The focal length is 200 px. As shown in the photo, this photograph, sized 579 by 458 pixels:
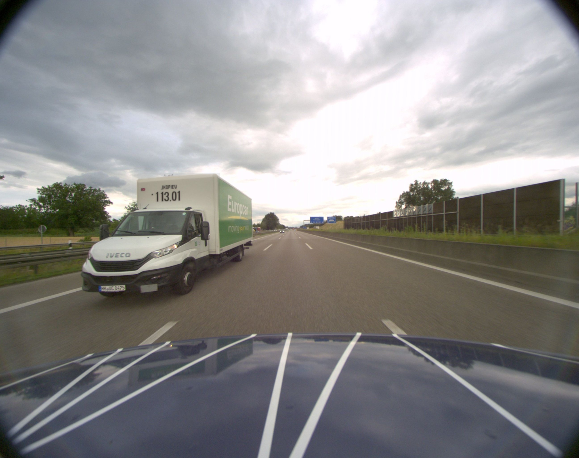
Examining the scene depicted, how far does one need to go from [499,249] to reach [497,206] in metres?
35.3

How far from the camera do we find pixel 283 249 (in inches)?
639

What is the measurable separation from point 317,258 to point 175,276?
7.68 metres

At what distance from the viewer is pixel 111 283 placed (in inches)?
170

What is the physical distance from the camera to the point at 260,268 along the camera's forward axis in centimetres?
884

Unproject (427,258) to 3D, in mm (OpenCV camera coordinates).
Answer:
(5773, 1132, 8562)

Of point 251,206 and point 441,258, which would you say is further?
point 251,206

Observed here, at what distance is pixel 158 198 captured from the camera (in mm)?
6504

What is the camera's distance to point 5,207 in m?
79.5

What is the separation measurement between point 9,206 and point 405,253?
13615 cm

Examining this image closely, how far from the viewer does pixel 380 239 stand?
13428 mm

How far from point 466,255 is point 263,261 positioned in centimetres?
826

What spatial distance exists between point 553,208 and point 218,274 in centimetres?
3788

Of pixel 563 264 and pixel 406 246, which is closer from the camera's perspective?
pixel 563 264

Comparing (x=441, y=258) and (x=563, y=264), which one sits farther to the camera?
(x=441, y=258)

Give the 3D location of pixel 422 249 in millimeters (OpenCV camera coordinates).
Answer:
(5848, 818, 8997)

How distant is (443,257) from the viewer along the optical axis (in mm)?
7766

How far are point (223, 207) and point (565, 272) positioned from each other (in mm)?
8751

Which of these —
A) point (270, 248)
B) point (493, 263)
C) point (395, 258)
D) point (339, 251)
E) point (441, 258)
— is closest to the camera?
point (493, 263)

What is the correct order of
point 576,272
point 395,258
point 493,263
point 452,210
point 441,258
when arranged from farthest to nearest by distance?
point 452,210, point 395,258, point 441,258, point 493,263, point 576,272

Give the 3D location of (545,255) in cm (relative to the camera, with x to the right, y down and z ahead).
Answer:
(621, 58, 495)

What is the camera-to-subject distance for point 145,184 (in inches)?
256

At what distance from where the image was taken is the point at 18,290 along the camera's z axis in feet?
21.1
